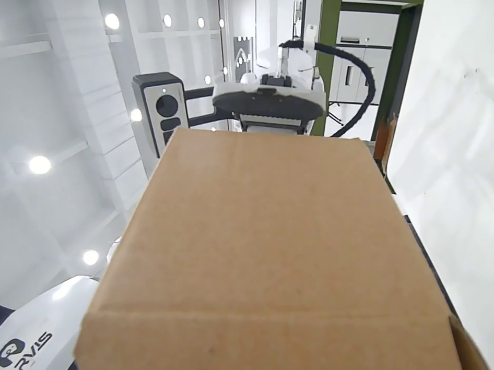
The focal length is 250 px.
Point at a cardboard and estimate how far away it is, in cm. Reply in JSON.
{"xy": [267, 331], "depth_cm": 6.0}
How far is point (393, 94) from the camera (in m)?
1.018
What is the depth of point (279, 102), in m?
0.161
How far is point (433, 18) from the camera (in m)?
0.369
